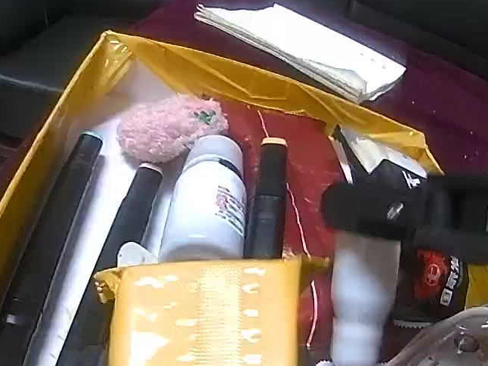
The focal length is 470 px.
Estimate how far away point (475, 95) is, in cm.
51.9
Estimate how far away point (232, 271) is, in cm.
11.0
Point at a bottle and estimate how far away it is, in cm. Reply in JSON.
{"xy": [207, 222], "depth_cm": 17.6}
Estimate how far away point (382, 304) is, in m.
0.155
